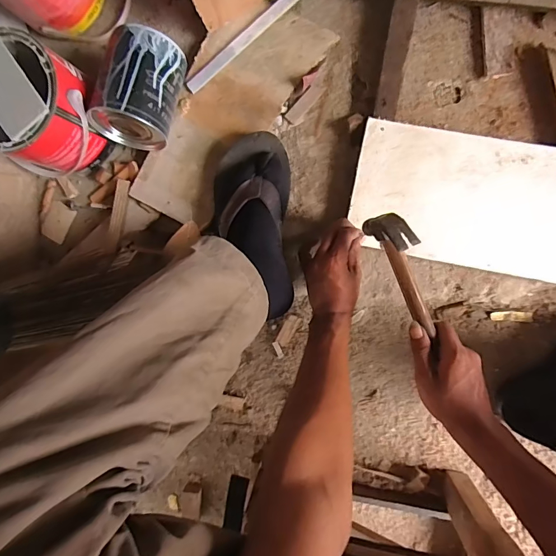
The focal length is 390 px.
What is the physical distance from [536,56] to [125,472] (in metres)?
0.67

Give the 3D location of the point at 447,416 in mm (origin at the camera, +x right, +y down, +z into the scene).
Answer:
(184, 151, 440)

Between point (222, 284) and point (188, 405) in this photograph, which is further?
point (222, 284)

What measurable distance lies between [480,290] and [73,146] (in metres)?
0.61

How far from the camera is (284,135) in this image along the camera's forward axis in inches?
22.97

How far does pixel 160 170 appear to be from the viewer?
0.58 m

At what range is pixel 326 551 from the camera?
10.44 inches

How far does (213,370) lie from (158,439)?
0.292 feet

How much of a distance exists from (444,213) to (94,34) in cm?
60.1

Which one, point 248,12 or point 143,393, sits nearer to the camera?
point 143,393

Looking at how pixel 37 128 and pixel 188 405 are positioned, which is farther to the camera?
pixel 37 128

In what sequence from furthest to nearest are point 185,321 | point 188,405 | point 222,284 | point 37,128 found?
point 37,128, point 222,284, point 185,321, point 188,405

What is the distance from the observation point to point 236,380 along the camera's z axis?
0.65 metres

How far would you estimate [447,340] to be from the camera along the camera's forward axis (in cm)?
45.9

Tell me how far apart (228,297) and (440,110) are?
1.345 feet

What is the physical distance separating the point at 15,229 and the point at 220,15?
44.6cm

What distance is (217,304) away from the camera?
38.9 centimetres

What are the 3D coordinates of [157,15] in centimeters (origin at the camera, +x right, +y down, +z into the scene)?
(-18.9, -41.0, 58.7)

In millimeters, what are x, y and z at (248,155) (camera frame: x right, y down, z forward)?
(-41, -171, 535)

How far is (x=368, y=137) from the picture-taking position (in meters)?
0.54

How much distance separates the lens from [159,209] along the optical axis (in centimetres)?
58.3

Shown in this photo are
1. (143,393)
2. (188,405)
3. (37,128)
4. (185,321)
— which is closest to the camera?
(143,393)

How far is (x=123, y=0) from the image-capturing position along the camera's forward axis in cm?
59.1
